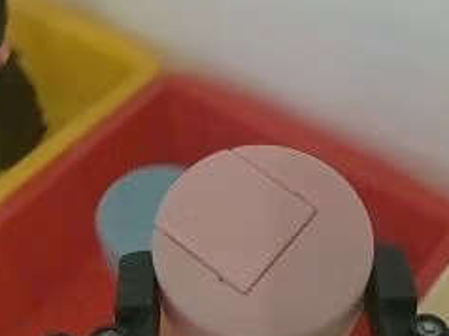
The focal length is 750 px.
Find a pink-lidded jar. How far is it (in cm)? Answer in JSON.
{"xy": [263, 238], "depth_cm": 16.3}
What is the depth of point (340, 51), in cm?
34.6
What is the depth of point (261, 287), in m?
0.16
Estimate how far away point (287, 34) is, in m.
0.36
